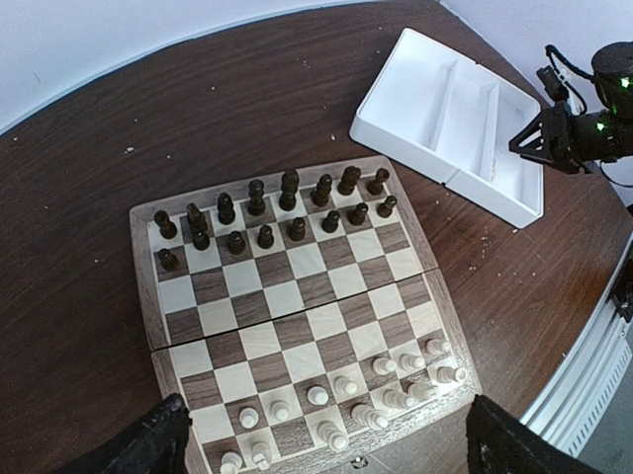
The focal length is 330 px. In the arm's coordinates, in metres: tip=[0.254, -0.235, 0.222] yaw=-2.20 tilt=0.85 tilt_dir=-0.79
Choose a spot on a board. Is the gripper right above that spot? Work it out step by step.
Board: at (251, 328)
Spot straight below the gripper: (289, 395)
Error right in the image ~ -0.034 m
Error up in the image ~ 0.057 m
Image right, in the arm's axes = (cos(yaw), sin(yaw)) = (cos(-2.20), sin(-2.20)) = (-0.589, -0.808)
Image up, in the arm's axes = (-sin(yaw), cos(yaw)) = (0.808, -0.589)
Move = error right * image right + error up * image up = -0.034 * (-0.589, -0.808) + 0.057 * (0.808, -0.589) = (0.066, -0.006) m
Goal = tip + move = (0.254, -0.235) + (0.066, -0.006) = (0.320, -0.241) m
Length of the move = sqrt(0.066**2 + (-0.006)**2) = 0.066 m
Lined up (within 0.02 m)? 0.066 >= 0.02, so no
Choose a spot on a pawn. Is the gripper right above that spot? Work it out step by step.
Pawn: at (386, 207)
Spot straight below the gripper: (289, 395)
Error right in the image ~ 0.090 m
Error up in the image ~ 0.181 m
Image right, in the arm's axes = (cos(yaw), sin(yaw)) = (cos(-2.20), sin(-2.20)) = (-0.589, -0.808)
Image up, in the arm's axes = (-sin(yaw), cos(yaw)) = (0.808, -0.589)
Move = error right * image right + error up * image up = 0.090 * (-0.589, -0.808) + 0.181 * (0.808, -0.589) = (0.093, -0.179) m
Goal = tip + move = (0.254, -0.235) + (0.093, -0.179) = (0.347, -0.414) m
Length of the move = sqrt(0.093**2 + (-0.179)**2) = 0.202 m
Lined up (within 0.02 m)? 0.202 >= 0.02, so no
